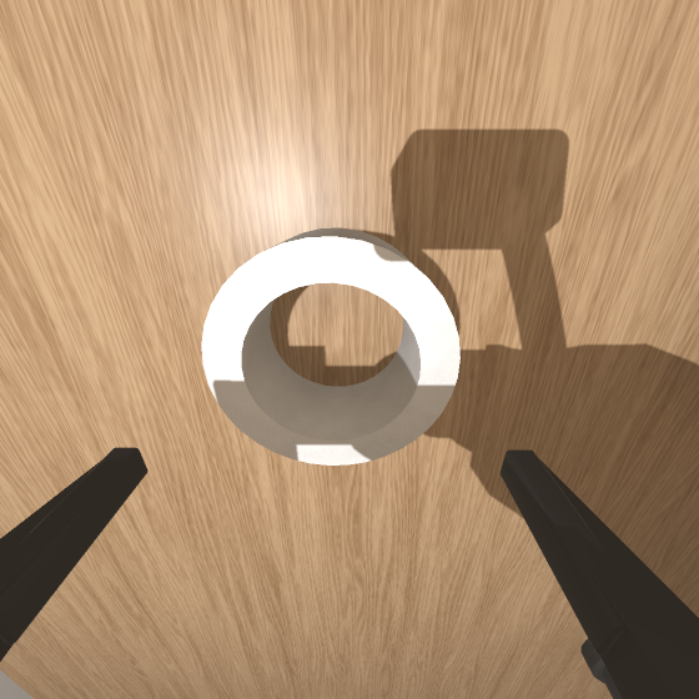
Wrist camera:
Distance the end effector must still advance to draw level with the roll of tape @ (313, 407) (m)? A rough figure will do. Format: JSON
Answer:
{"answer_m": 0.07}
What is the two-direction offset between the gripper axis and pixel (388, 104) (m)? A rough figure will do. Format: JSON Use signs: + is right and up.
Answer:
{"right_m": 0.02, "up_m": 0.11}
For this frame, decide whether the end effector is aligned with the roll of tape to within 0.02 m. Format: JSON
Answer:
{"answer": false}
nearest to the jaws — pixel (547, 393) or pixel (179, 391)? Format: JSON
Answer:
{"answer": "pixel (179, 391)"}
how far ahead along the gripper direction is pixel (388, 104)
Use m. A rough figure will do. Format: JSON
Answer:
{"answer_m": 0.10}
